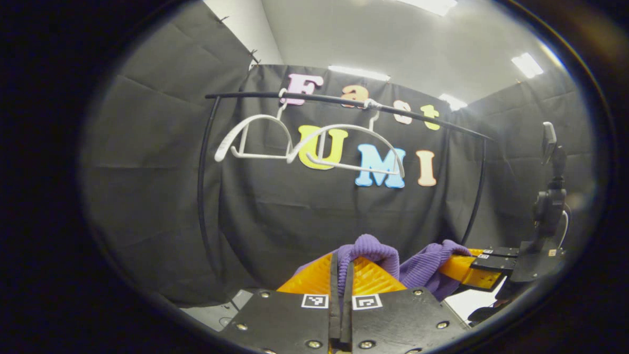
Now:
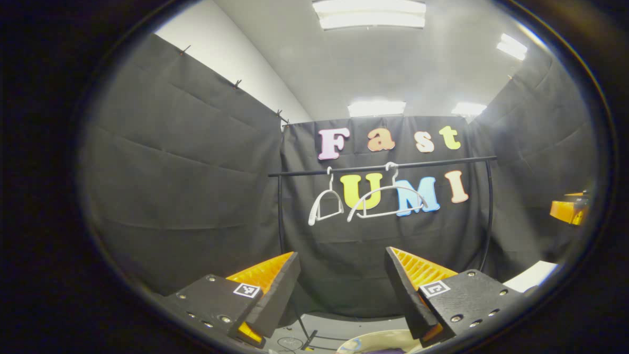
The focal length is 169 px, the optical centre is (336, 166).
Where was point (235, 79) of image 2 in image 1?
[223, 15]
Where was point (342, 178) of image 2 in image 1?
[301, 128]
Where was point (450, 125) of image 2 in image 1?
[433, 106]
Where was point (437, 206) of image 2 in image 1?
[402, 184]
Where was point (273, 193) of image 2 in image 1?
[217, 135]
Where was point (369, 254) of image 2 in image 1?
[317, 225]
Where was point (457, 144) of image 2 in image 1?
[436, 126]
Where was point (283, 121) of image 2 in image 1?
[254, 61]
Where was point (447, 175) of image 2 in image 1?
[418, 153]
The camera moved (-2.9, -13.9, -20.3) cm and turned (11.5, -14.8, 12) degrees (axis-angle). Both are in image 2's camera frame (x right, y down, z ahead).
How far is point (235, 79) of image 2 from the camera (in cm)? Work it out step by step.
In image 1: (223, 15)
Lens distortion: too large to triangulate
Depth ≈ 119.2 cm
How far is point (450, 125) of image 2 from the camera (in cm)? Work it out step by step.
In image 1: (433, 106)
Lens distortion: too large to triangulate
Depth ≈ 126.7 cm
